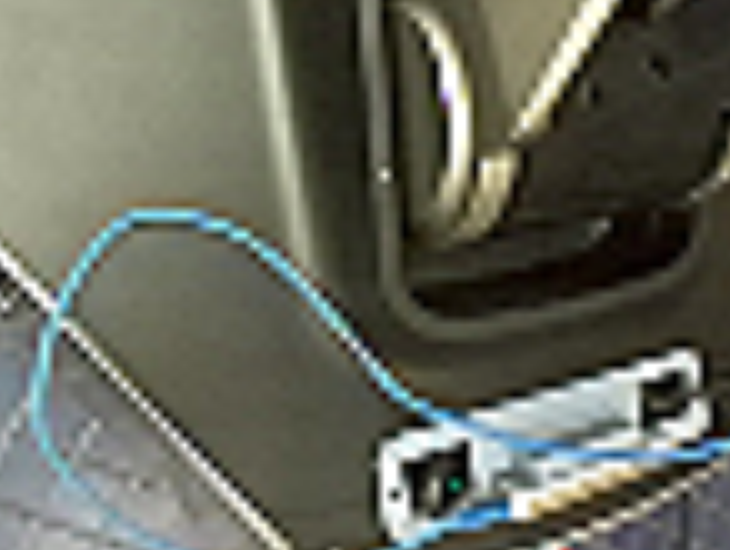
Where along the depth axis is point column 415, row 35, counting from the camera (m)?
0.383 m.
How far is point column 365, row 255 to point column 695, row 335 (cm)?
23.5 cm.
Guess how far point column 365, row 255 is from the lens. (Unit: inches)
16.5 in.
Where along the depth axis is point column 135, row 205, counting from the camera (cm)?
39.6 cm.
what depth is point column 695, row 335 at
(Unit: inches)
20.9 in.
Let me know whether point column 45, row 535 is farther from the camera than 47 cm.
Yep.
